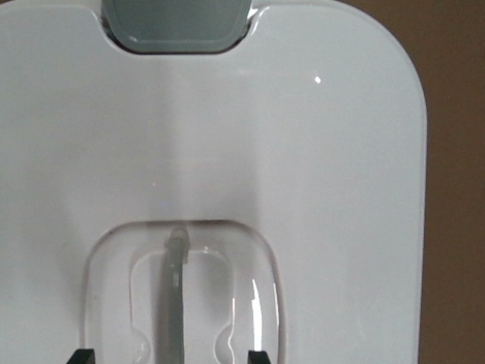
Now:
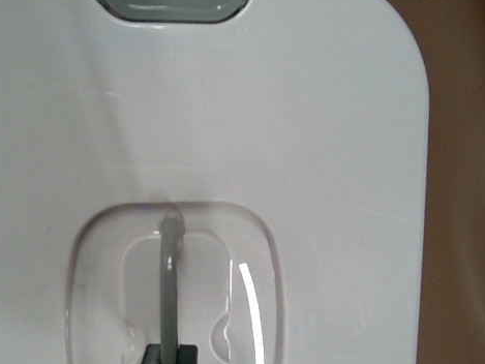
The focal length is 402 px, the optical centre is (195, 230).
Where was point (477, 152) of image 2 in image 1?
out of view
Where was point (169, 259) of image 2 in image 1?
moved
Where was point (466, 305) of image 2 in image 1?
out of view
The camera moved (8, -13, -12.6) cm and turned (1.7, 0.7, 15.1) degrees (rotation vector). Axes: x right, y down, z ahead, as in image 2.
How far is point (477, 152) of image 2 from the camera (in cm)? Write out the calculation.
Match in image 1: out of view, so can't triangulate
Estimated depth ~ 47.9 cm
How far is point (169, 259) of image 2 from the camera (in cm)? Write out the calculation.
Match in image 1: it moved, so can't triangulate
Estimated depth ~ 16.3 cm
